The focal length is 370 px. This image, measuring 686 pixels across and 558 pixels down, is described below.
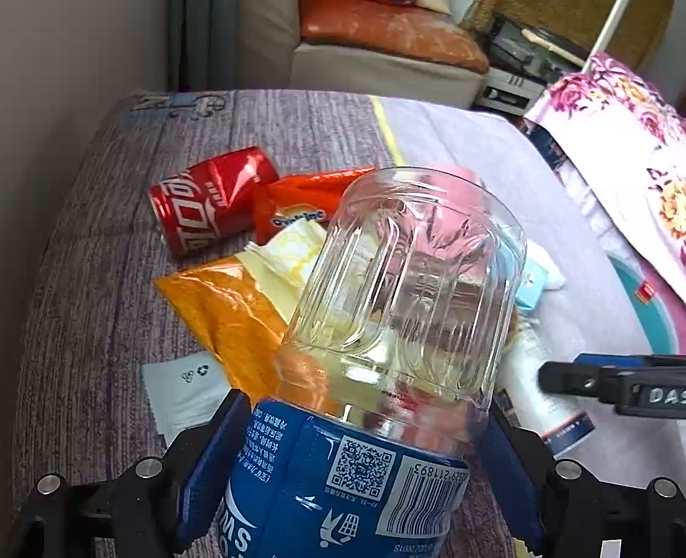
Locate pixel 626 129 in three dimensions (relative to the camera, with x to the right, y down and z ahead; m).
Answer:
(0.592, -0.330, 0.563)

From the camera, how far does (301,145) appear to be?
1.171ft

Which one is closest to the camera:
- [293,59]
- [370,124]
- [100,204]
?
[100,204]

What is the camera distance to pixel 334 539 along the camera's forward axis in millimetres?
65

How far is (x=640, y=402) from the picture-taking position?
117 millimetres

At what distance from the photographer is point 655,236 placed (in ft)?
1.63

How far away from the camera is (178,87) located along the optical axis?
91.9 cm

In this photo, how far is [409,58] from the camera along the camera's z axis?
3.202 ft

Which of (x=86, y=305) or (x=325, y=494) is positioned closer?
(x=325, y=494)

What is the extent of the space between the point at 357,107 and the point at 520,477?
43.3cm

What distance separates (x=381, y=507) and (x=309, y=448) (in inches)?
0.82

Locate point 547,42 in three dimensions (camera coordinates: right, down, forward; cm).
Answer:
(82.7, -99.9, 112.7)

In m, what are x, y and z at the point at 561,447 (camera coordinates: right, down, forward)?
(0.125, 0.095, 0.168)

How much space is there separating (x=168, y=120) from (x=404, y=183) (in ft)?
1.18

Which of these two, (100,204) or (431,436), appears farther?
(100,204)

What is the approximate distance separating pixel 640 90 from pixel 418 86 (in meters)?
0.69

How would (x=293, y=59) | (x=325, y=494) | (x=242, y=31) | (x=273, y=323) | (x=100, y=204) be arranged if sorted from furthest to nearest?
(x=293, y=59)
(x=242, y=31)
(x=100, y=204)
(x=273, y=323)
(x=325, y=494)

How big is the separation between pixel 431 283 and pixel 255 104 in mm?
383

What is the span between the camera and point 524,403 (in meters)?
0.19

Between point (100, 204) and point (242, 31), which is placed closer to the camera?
point (100, 204)

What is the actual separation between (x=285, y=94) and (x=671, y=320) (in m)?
0.67

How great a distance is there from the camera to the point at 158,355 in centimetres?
21.2

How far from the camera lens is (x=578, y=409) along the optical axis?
0.591 feet
